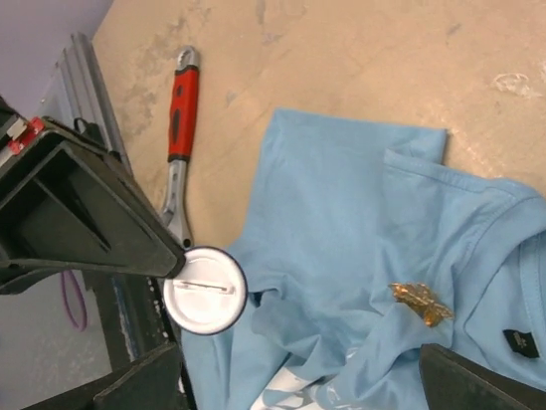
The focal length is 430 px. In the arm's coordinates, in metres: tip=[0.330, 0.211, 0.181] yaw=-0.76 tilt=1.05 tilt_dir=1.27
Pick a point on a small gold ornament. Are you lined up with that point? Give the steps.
Small gold ornament: at (420, 302)
Spot straight below the gripper: (452, 333)
Gap right in the picture: about -0.016 m
Gap up in the picture: about 0.019 m
Picture right, in the arm's axes = (cos(yaw), sin(yaw)) = (cos(-0.76), sin(-0.76)) = (0.725, -0.689)
Picture up, in the arm's axes = (-sin(yaw), cos(yaw)) = (0.689, 0.725)
Move = gap right * picture right + gap up * picture up = -0.016 * (0.725, -0.689) + 0.019 * (0.689, 0.725) = (0.001, 0.025) m
Target = tip + move = (0.330, 0.211) + (0.001, 0.025) = (0.331, 0.236) m
Distance to move = sqrt(0.001^2 + 0.025^2) = 0.025 m
Lined up (within 0.02 m)? 0.025 >= 0.02, so no
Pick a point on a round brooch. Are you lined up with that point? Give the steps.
Round brooch: at (204, 290)
Spot straight below the gripper: (452, 333)
Gap right in the picture: about -0.076 m
Gap up in the picture: about 0.024 m
Picture right, in the arm's axes = (cos(yaw), sin(yaw)) = (cos(-0.76), sin(-0.76)) = (0.725, -0.689)
Picture up, in the arm's axes = (-sin(yaw), cos(yaw)) = (0.689, 0.725)
Move = gap right * picture right + gap up * picture up = -0.076 * (0.725, -0.689) + 0.024 * (0.689, 0.725) = (-0.039, 0.070) m
Target = tip + move = (0.330, 0.211) + (-0.039, 0.070) = (0.291, 0.281) m
Distance to move = sqrt((-0.039)^2 + 0.070^2) = 0.080 m
Lined up (within 0.02 m)? 0.080 >= 0.02, so no
